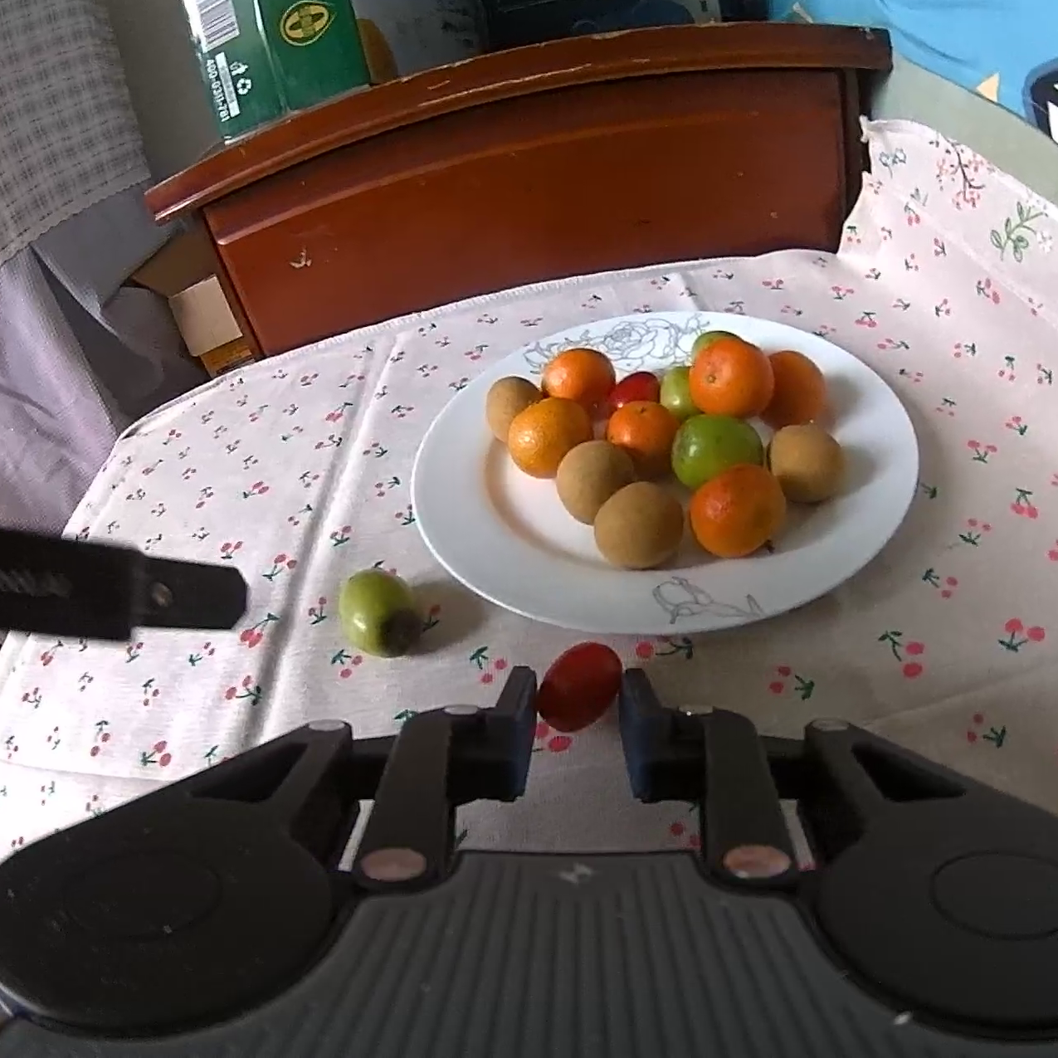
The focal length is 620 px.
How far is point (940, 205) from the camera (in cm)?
25.5
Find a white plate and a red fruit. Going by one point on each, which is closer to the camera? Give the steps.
White plate: pixel (501, 531), depth ~ 22.6 cm
Red fruit: pixel (580, 685), depth ~ 14.1 cm
Depths: 14.1 < 22.6
Answer: red fruit
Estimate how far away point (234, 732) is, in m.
0.19
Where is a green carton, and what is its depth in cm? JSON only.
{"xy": [275, 44], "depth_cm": 24.7}
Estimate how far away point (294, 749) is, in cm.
8.0
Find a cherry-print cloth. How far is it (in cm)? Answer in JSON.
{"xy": [1045, 632], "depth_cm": 15.5}
